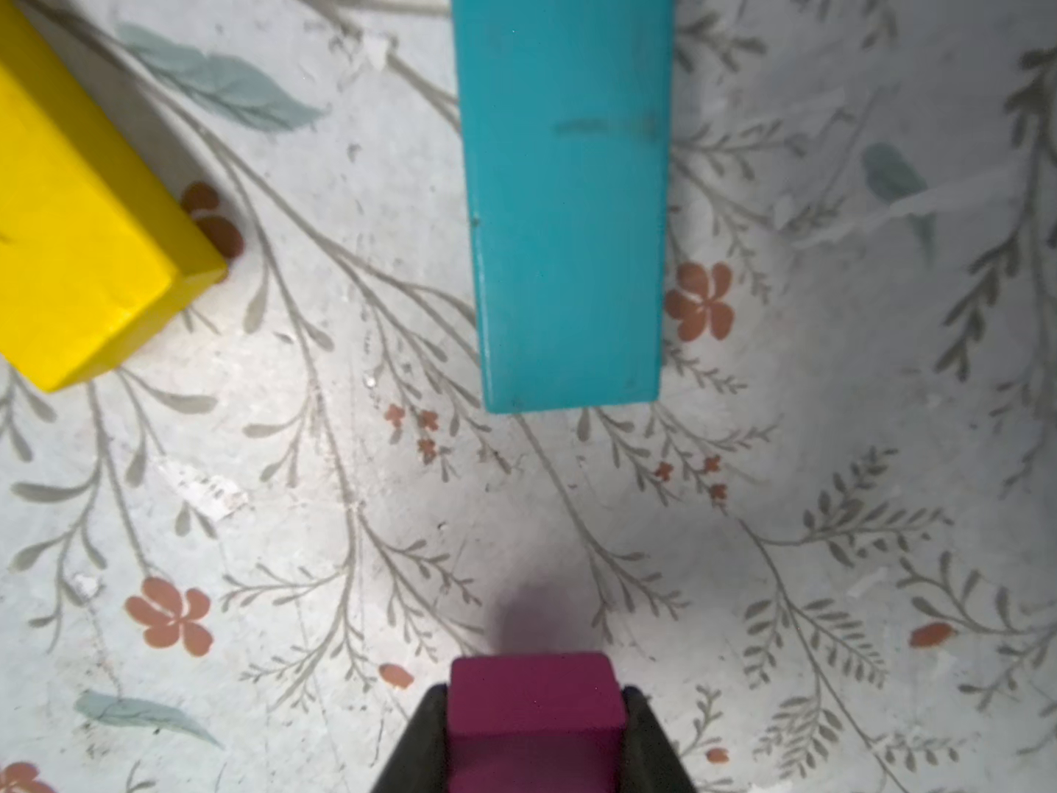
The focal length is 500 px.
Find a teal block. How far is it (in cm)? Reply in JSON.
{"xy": [562, 65], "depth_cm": 6.5}
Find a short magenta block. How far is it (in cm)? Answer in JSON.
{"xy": [538, 716], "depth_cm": 8.4}
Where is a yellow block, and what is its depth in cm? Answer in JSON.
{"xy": [8, 194], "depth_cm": 6.5}
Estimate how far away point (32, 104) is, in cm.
6.2
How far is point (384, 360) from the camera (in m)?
0.09
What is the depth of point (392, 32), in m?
0.07
